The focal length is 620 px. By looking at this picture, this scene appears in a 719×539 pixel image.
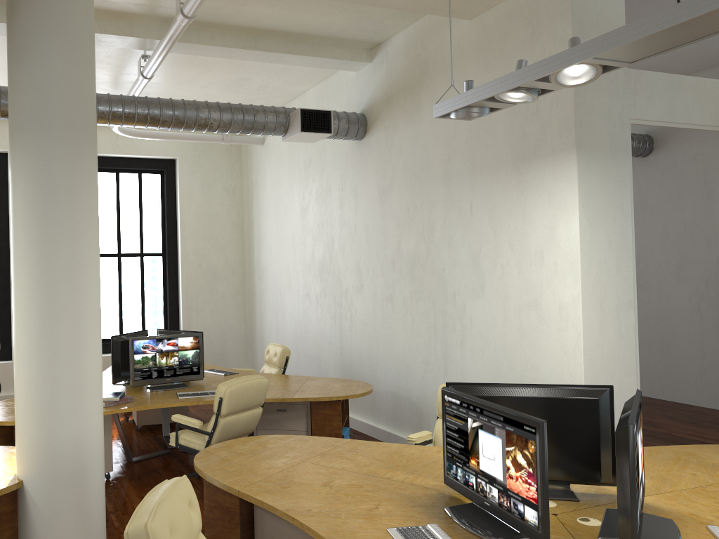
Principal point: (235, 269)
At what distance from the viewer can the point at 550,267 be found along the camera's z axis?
4824 millimetres

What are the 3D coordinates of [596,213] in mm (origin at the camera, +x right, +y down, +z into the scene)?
(2692, -421, 4638)

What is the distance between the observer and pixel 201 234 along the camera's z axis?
1081cm

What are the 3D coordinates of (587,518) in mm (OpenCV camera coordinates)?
(1619, 1147, 2862)

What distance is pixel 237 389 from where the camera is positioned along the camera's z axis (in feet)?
17.1

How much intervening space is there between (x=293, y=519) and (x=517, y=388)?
1358 mm

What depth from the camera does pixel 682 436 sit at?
6.85 meters

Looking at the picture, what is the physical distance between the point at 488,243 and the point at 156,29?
379cm

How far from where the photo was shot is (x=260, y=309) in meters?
10.4

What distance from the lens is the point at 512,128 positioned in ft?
16.9

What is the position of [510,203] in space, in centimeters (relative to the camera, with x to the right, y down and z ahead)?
(230, -55, 519)

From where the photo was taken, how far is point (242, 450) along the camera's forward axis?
411cm

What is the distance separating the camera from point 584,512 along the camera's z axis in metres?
2.93

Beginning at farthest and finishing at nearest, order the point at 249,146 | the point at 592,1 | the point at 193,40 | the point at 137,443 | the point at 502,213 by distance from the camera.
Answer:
the point at 249,146
the point at 137,443
the point at 193,40
the point at 502,213
the point at 592,1

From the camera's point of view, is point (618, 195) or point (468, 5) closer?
point (618, 195)

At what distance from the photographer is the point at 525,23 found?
5002mm

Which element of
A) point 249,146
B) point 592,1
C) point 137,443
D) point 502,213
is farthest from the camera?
point 249,146

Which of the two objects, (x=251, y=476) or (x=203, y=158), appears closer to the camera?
(x=251, y=476)

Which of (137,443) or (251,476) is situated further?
(137,443)

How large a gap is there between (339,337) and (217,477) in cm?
459

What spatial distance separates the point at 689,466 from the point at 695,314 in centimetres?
598

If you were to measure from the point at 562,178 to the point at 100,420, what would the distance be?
3771 millimetres

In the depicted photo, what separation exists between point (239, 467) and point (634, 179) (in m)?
8.30
